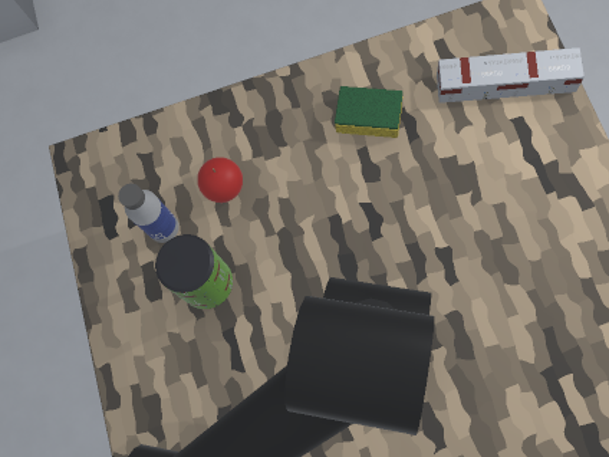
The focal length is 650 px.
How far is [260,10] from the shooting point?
70.81 inches

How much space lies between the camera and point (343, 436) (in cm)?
81.1

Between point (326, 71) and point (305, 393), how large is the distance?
60.2 cm

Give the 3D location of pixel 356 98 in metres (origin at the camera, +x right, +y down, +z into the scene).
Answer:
(0.073, -0.180, 0.920)

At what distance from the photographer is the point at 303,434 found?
540mm

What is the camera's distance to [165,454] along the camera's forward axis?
2.333 ft

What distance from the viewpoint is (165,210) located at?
2.869ft

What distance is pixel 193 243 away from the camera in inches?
31.43

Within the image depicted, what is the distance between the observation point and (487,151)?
0.908 meters

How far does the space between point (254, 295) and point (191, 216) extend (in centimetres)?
15.0

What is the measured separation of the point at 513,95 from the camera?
92.4cm

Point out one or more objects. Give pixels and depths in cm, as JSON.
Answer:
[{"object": "box", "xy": [509, 75], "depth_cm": 89.6}, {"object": "can", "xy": [194, 272], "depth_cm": 78.6}, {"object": "bottle", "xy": [148, 213], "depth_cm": 83.2}, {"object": "sponge", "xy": [368, 111], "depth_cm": 91.2}]

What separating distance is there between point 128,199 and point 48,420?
94.2 centimetres

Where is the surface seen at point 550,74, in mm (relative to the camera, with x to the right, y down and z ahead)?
(330, -206, 889)
